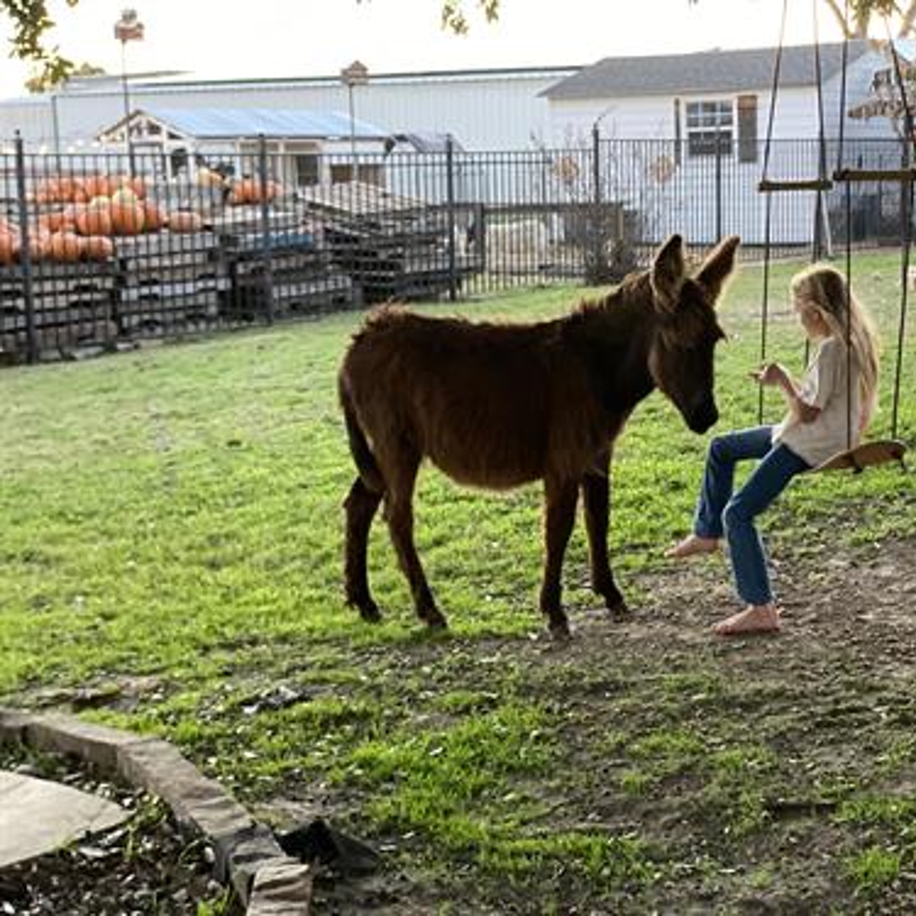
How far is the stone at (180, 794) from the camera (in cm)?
441.8
